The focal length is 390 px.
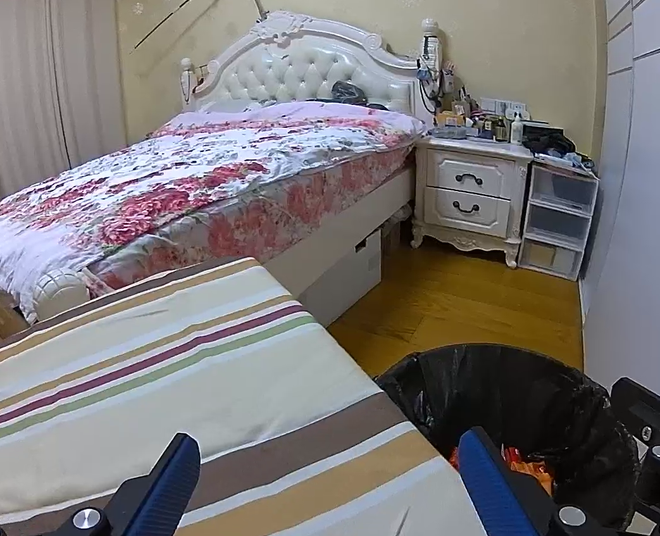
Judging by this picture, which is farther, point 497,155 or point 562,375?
point 497,155

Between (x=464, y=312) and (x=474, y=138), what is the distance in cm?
90.2

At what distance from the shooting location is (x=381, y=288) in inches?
63.34

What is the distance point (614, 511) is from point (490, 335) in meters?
1.13

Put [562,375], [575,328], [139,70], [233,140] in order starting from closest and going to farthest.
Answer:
1. [562,375]
2. [575,328]
3. [233,140]
4. [139,70]

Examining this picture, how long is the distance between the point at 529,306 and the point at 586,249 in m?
0.51

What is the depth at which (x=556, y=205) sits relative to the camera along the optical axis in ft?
5.09

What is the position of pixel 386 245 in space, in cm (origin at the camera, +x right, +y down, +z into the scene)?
(25.5, -10.7, 175.9)

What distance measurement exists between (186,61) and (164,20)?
0.44m

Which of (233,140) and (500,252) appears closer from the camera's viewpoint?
(233,140)

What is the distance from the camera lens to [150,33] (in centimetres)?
249.8

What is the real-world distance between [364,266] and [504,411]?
3.764ft

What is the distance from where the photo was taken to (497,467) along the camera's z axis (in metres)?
0.08

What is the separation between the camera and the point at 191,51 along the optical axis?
2546mm

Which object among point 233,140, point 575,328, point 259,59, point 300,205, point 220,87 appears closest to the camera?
point 300,205

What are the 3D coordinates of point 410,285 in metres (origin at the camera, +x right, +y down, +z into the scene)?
(0.339, 0.068, 1.620)

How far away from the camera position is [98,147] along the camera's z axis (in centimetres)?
263.4

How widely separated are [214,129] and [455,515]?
7.239 ft

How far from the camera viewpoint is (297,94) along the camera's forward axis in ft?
7.38

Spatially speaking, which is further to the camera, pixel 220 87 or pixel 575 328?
pixel 220 87

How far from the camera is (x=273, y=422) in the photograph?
23.0cm

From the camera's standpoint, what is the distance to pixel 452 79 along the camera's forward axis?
1873 mm

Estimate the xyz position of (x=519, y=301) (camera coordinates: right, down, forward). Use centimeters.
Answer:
(79.2, 11.5, 148.5)
